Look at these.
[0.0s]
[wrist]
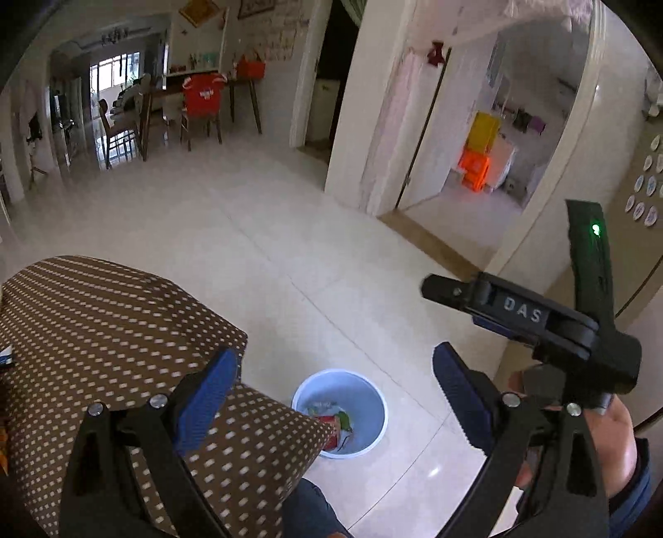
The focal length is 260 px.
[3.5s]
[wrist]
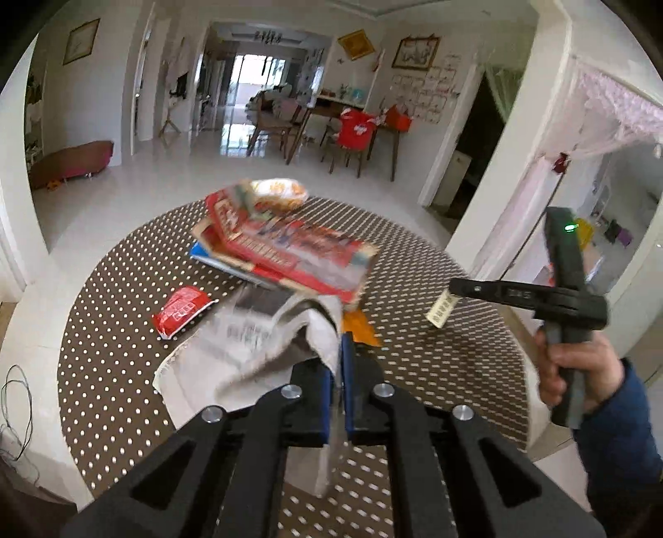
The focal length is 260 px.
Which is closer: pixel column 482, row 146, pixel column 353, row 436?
pixel column 353, row 436
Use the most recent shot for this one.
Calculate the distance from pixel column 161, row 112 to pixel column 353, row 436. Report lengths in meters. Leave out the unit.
4.60
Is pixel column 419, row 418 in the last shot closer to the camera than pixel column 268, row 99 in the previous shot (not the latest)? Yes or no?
Yes.
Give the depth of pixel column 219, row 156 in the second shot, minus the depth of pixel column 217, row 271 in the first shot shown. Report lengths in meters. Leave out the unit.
1.40
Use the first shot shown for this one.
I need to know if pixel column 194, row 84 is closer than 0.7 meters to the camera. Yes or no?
No.
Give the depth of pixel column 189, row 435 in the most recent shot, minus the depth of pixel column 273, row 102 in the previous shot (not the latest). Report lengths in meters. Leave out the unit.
-2.46
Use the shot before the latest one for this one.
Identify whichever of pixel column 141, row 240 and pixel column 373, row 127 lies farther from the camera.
pixel column 373, row 127
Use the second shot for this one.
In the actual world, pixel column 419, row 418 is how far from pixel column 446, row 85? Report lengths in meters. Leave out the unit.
3.59
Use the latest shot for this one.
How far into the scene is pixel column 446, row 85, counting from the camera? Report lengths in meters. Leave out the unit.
2.31
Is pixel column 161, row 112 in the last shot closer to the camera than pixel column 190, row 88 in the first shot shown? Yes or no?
No.
